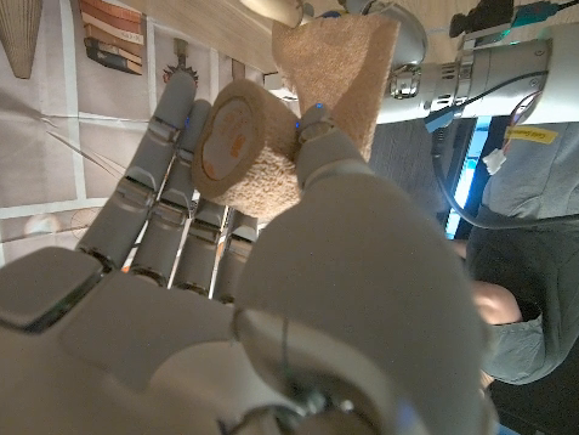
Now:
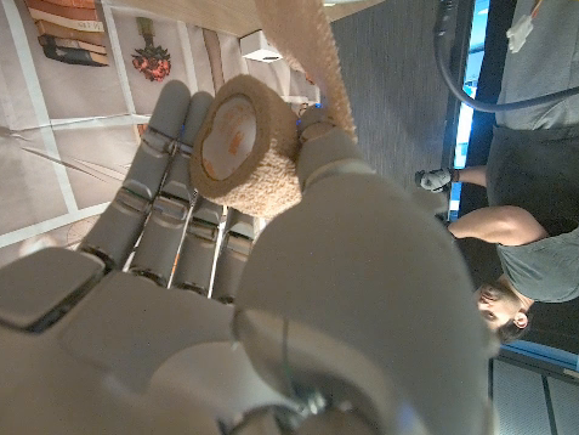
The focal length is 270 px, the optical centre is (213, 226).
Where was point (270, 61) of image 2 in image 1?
[289, 100]
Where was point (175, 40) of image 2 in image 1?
[205, 64]
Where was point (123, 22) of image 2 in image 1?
[161, 40]
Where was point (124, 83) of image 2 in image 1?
[152, 93]
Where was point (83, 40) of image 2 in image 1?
[123, 48]
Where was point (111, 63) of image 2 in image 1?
[143, 74]
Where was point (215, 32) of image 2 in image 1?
[243, 64]
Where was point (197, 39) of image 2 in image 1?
[225, 67]
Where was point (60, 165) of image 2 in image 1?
[78, 154]
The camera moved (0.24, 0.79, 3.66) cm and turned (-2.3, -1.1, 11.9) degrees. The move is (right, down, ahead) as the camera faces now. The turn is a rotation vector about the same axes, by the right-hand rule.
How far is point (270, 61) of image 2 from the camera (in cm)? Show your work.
Same point in image 1: (289, 100)
Lens distortion: small, but non-square pixels can throw off triangulation
Estimated depth ~ 85.7 cm
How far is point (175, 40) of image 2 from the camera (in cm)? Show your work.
Same point in image 1: (205, 64)
Lens distortion: small, but non-square pixels can throw off triangulation
Estimated depth ~ 61.9 cm
